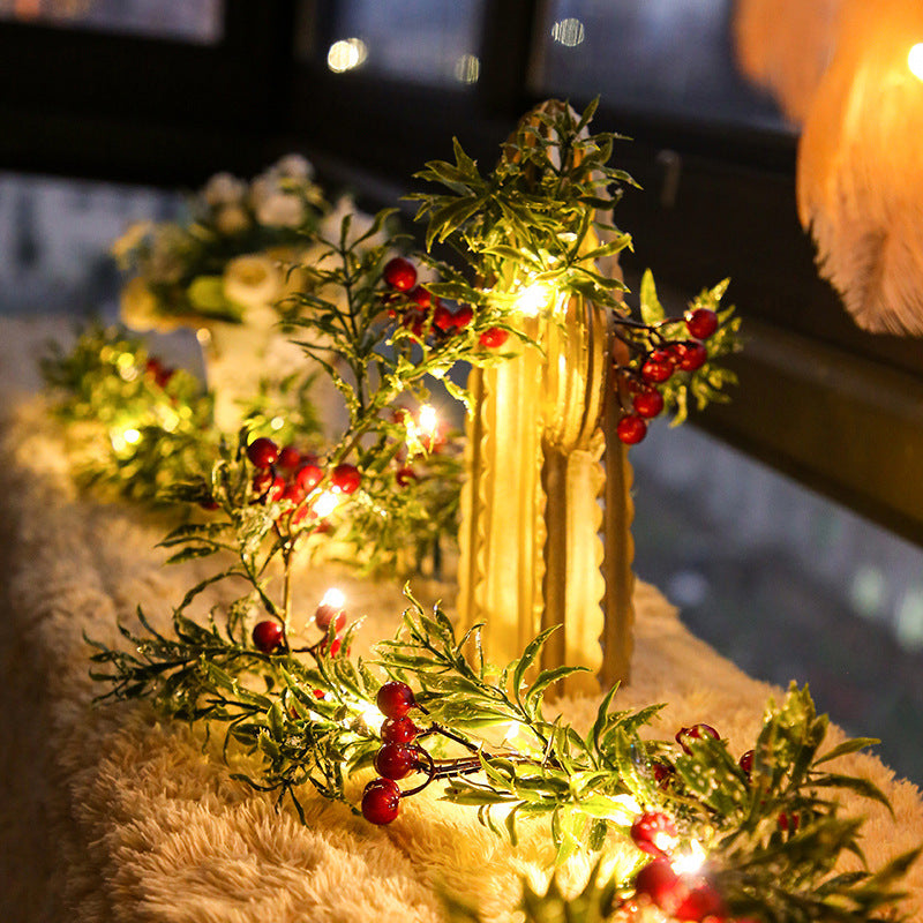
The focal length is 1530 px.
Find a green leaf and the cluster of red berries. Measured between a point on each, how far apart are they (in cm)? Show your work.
Green leaf: pixel (650, 300), depth ≈ 69.7 cm
Cluster of red berries: pixel (392, 753), depth ≈ 57.4 cm
Offset across the image ≈ 21.4 cm
Depth offset = 69.7 − 57.4 = 12.3 cm
Straight-line distance = √(offset across the image² + depth offset²) = √(21.4² + 12.3²) = 24.7 cm
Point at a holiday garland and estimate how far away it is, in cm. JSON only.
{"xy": [436, 675], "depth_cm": 59.2}
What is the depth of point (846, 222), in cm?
78.7
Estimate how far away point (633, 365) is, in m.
0.684
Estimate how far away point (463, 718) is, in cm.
58.1
